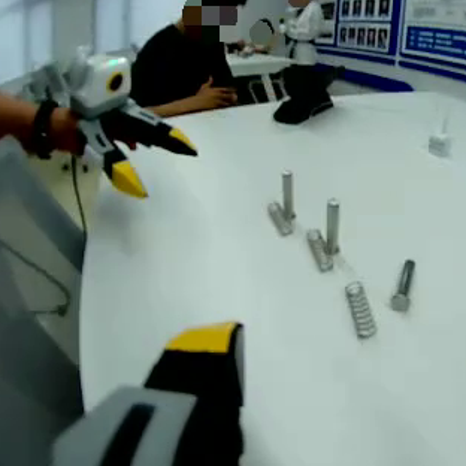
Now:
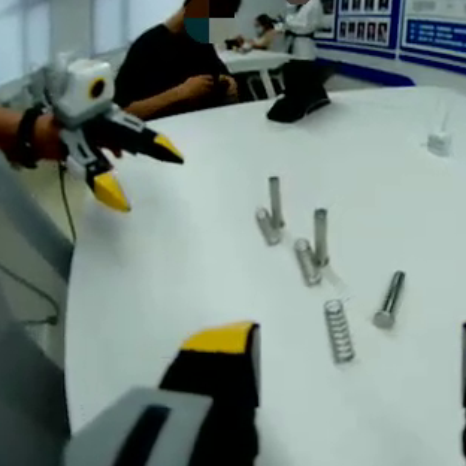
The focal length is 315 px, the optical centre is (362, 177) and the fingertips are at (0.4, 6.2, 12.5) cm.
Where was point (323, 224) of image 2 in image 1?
[335, 217]
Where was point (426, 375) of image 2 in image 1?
[439, 355]
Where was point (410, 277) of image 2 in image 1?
[419, 266]
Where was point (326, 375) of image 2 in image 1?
[343, 354]
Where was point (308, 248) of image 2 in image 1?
[320, 238]
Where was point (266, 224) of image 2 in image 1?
[278, 216]
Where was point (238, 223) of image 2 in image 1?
[248, 215]
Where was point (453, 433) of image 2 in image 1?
out of view
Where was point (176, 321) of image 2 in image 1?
[186, 310]
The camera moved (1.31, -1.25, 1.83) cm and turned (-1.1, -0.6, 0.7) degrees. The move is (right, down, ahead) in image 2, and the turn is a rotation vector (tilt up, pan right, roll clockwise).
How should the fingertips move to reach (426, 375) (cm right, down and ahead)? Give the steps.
Match in image 1: (439, 355)
Lens distortion: too large to triangulate
Estimated depth ≈ 18.6 cm
Right of the camera ≈ 4.5 cm
Down from the camera ≈ 13.9 cm
From the fingertips = (right, down, depth) - fingertips = (4.5, 13.9, 18.6) - (0.4, 6.2, 12.5) = (4.1, 7.7, 6.1) cm
Would closing now pinch that exact spot? no
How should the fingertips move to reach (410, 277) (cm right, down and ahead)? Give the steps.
Match in image 1: (419, 266)
Lens distortion: too large to triangulate
Estimated depth ≈ 27.9 cm
Right of the camera ≈ 4.5 cm
Down from the camera ≈ 9.2 cm
From the fingertips = (right, down, depth) - fingertips = (4.5, 9.2, 27.9) - (0.4, 6.2, 12.5) = (4.1, 3.0, 15.4) cm
Would closing now pinch that exact spot? no
